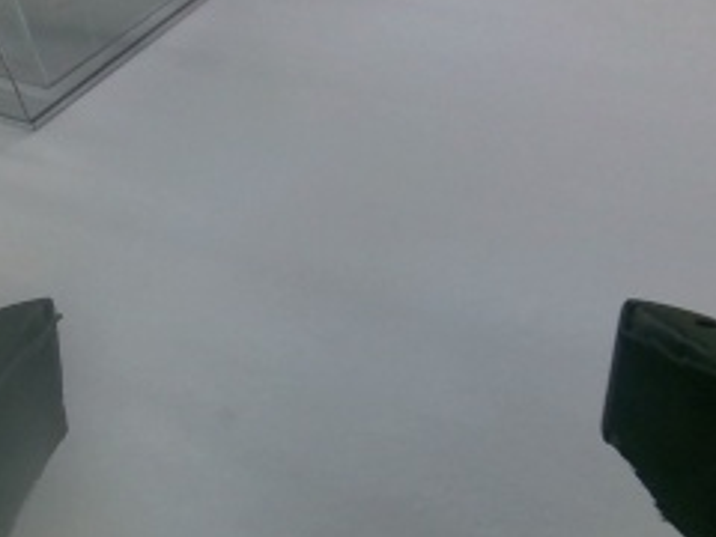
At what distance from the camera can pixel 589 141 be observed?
10.33 inches

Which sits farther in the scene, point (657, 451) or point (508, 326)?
point (508, 326)

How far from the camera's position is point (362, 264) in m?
0.22

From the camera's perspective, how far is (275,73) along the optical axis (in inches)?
12.07

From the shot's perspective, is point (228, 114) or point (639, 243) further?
point (228, 114)

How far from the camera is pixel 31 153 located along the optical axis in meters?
0.27

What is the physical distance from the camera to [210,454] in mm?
171

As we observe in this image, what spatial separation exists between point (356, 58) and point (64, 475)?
0.23 m

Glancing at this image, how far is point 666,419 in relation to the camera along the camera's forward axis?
3.51 inches

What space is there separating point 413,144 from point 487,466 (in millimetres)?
139

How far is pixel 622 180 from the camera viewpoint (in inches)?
9.69

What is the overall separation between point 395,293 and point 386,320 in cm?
1.1

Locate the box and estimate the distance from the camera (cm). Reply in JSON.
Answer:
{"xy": [16, 19], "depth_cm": 25.7}

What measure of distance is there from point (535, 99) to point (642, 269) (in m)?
0.10

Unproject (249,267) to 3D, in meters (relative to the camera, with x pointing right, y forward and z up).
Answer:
(-0.038, 0.220, 0.001)

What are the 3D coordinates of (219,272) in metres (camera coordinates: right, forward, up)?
(-0.048, 0.218, -0.001)

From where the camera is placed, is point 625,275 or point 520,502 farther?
point 625,275

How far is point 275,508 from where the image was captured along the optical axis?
161 mm
